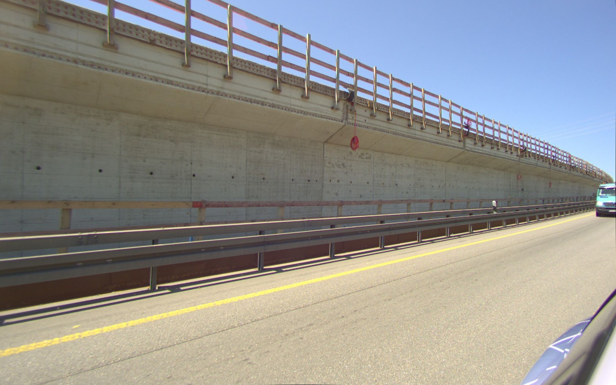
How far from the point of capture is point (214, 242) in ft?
30.4

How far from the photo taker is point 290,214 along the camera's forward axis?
36.4 feet

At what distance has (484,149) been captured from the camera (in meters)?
19.6

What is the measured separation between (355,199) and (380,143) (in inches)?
104

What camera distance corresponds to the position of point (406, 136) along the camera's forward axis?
45.9 feet

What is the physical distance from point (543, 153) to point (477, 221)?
22381mm

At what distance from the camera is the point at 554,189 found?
116 feet

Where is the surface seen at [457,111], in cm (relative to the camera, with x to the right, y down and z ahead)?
(819, -400, 1703)

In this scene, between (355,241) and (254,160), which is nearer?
(355,241)

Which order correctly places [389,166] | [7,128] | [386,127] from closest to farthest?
[7,128], [386,127], [389,166]

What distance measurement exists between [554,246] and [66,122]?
1283 centimetres

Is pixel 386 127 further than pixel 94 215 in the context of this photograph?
Yes

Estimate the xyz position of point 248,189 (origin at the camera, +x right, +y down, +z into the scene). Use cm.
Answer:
(-174, 3, 1006)

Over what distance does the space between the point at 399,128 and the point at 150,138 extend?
386 inches

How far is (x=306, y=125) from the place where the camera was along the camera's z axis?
35.5 feet

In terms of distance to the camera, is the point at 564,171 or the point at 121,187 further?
the point at 564,171

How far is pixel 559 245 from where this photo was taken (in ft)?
29.5

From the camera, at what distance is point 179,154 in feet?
28.5

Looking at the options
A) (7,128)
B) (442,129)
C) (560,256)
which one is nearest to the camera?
(7,128)

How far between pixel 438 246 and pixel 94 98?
9.37 metres

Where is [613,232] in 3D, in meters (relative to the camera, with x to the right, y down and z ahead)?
(12.24, 1.65, 12.61)

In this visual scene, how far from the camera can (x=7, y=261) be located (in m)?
6.41

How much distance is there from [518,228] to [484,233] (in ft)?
8.95
